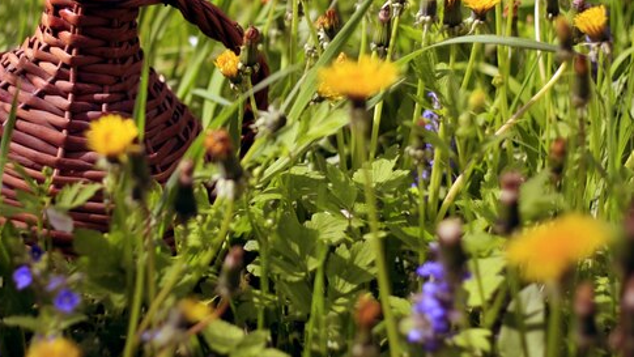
Between the purple wildflower near (433, 307) and the wicker-covered bottle near (72, 64), how far is it?
A: 16 centimetres B: 26 centimetres
B
Estimate the distance from the camera to the dandelion bud near (586, 318).
A: 44 centimetres B: 69 centimetres
B
How long is the yellow dandelion flower near (556, 246), as best you can tell?
A: 4 centimetres B: 3 centimetres
A
From end to end, how long is the dandelion bud near (586, 318) in cm?
3 centimetres
